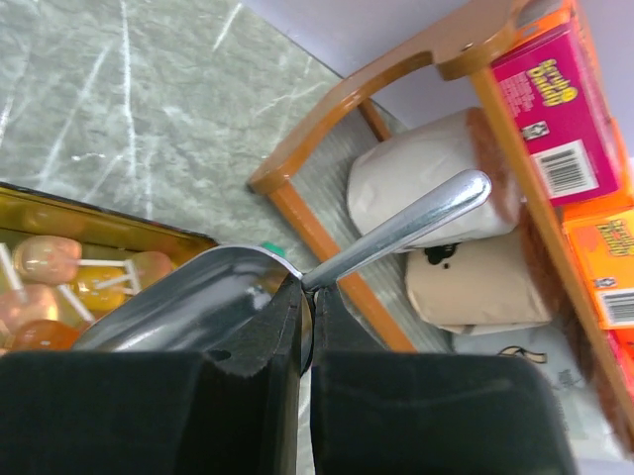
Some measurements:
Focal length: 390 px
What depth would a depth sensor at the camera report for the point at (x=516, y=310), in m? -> 0.320 meters.
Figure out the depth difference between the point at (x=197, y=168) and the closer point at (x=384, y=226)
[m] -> 0.128 meters.
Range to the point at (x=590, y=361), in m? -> 0.340 meters.
